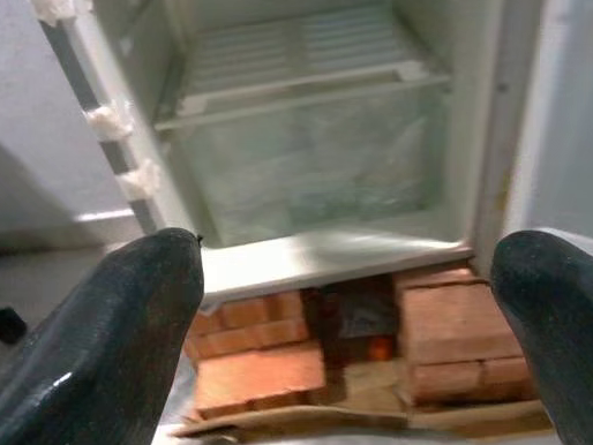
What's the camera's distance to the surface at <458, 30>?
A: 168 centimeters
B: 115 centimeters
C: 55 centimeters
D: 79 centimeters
C
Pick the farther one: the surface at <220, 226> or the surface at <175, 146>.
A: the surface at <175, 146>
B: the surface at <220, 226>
B
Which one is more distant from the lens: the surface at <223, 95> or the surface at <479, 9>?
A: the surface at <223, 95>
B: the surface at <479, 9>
A
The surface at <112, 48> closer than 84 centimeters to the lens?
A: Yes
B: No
A
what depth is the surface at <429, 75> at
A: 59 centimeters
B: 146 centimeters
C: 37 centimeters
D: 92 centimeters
A
